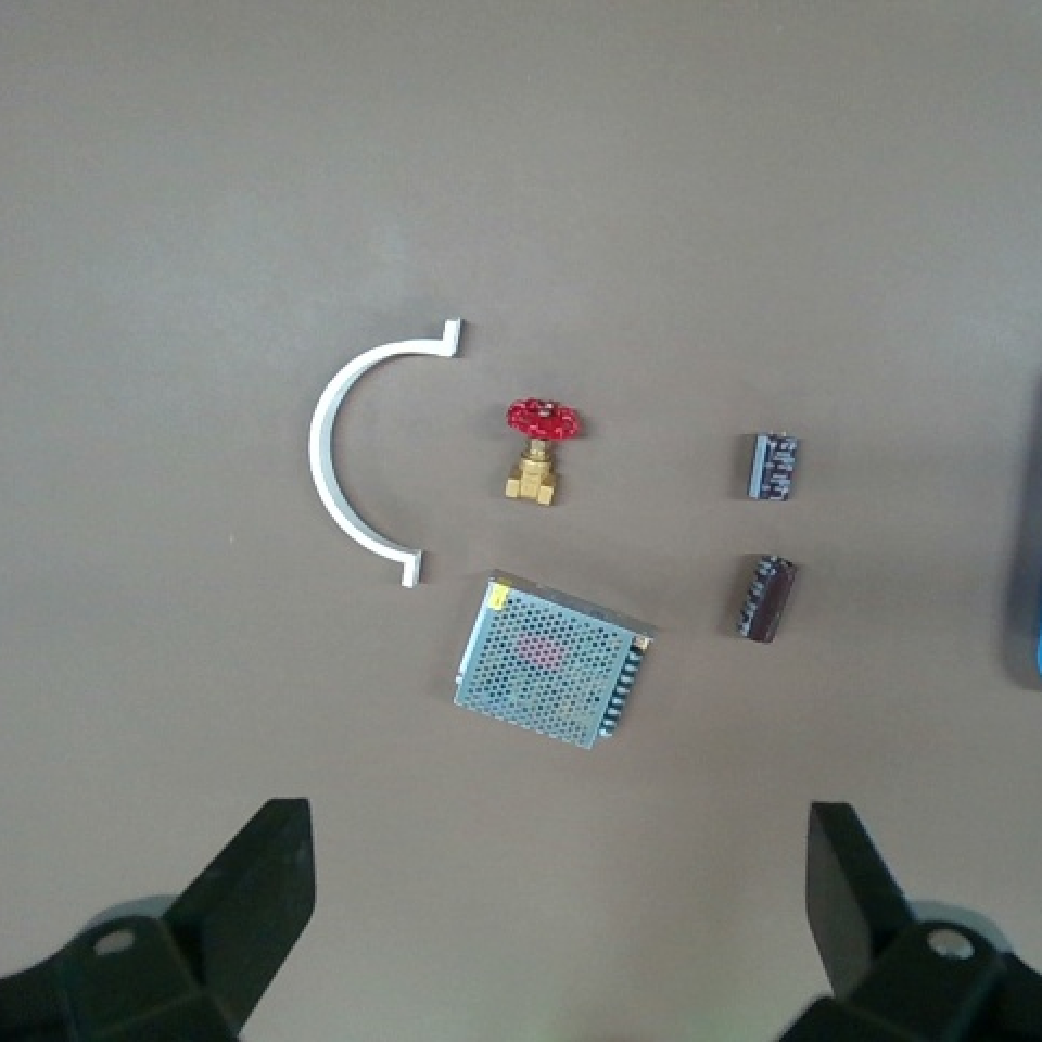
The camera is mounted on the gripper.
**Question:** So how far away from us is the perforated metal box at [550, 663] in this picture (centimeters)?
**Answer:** 63.0

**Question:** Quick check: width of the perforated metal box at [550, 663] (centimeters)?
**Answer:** 12.7

